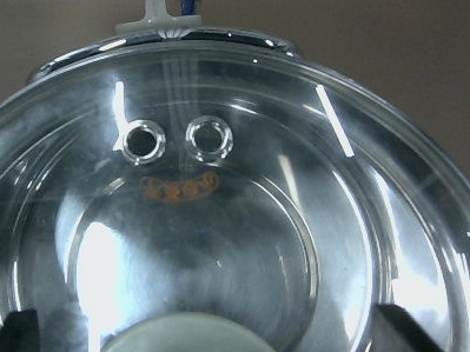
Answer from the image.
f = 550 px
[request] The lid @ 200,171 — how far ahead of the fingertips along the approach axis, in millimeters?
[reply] 128
